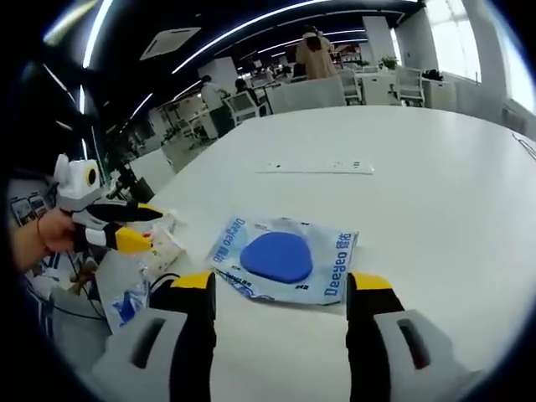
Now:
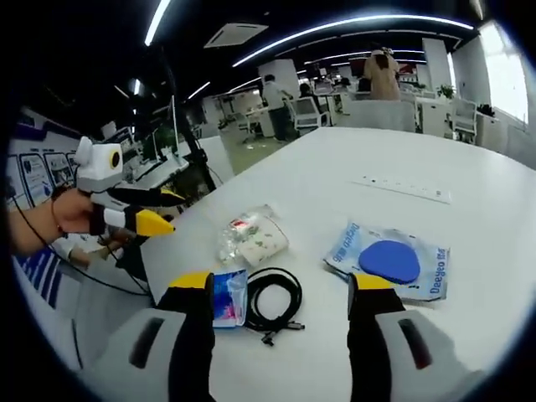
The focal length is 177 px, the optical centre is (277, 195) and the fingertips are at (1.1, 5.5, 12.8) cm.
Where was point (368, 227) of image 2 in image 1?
[255, 220]
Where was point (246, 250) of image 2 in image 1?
[147, 260]
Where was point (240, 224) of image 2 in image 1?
[146, 236]
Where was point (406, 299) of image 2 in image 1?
[293, 303]
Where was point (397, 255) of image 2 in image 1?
[283, 248]
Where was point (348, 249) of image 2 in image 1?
[230, 247]
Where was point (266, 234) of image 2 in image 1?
[159, 242]
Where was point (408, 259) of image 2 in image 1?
[296, 252]
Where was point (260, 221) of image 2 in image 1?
[158, 230]
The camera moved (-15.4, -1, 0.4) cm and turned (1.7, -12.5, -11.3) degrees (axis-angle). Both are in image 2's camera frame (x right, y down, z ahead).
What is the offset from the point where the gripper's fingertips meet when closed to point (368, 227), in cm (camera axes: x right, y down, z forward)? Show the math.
In image 1: (255, 220)
Lens distortion: too large to triangulate
Depth ~ 30.2 cm
Right of the camera ~ 17.4 cm
Down from the camera ~ 6.2 cm
From the fingertips = (right, down, depth) - fingertips = (17.4, 6.2, 30.2) - (1.1, 5.5, 12.8) = (16.3, 0.7, 17.4) cm
Between the fingers? no
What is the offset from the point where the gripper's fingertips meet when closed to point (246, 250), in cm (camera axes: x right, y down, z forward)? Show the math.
In image 1: (147, 260)
Lens distortion: too large to triangulate
Depth ~ 29.2 cm
Right of the camera ~ -5.3 cm
Down from the camera ~ 9.6 cm
From the fingertips = (right, down, depth) - fingertips = (-5.3, 9.6, 29.2) - (1.1, 5.5, 12.8) = (-6.4, 4.1, 16.4) cm
Between the fingers? no
